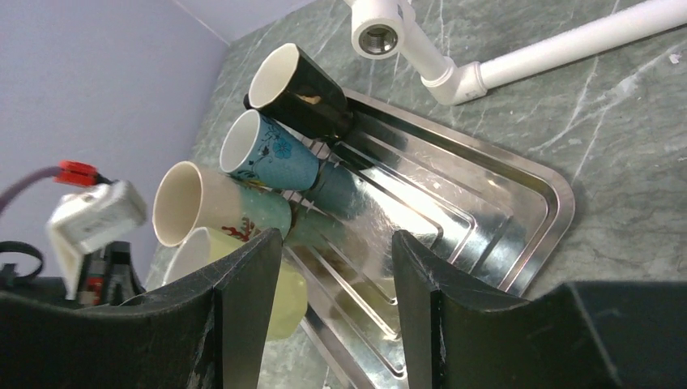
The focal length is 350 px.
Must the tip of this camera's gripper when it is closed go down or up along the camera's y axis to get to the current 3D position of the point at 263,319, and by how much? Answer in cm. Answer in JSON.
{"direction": "down", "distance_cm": 2.5}

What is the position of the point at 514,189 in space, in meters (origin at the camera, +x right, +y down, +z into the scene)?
(0.140, -0.003, 0.296)

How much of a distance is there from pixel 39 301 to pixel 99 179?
0.086 metres

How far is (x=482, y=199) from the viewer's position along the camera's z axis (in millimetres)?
312

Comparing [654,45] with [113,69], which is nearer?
[654,45]

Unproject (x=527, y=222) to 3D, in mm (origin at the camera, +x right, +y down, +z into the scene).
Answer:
(143, 24, 281)

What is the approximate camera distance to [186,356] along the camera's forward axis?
0.064 metres

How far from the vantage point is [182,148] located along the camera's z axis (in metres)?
0.760

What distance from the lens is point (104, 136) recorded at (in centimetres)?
65.1

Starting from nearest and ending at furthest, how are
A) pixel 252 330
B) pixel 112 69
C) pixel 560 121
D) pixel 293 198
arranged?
1. pixel 252 330
2. pixel 560 121
3. pixel 293 198
4. pixel 112 69

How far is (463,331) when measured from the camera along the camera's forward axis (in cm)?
5.6

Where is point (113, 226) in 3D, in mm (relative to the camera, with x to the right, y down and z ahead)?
(-150, 21, 221)

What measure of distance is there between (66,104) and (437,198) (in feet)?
2.159

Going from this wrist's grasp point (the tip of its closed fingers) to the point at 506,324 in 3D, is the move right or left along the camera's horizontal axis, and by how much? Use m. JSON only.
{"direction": "right", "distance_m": 0.025}

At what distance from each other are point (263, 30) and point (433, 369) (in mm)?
774

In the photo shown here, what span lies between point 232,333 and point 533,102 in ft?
1.049

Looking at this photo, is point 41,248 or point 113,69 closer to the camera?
point 41,248

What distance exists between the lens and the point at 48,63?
23.22 inches

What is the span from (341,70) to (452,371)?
1.620ft

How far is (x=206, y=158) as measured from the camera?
693 millimetres

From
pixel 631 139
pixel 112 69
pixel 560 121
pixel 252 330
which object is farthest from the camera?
pixel 112 69

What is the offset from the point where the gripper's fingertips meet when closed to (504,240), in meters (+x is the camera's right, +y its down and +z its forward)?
(0.133, 0.020, 0.139)

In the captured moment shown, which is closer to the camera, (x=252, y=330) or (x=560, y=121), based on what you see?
(x=252, y=330)

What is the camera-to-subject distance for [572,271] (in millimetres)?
252

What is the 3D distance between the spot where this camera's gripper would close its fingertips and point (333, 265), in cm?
25.5

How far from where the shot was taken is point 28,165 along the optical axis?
0.571 m

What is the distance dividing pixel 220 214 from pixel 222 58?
606 mm
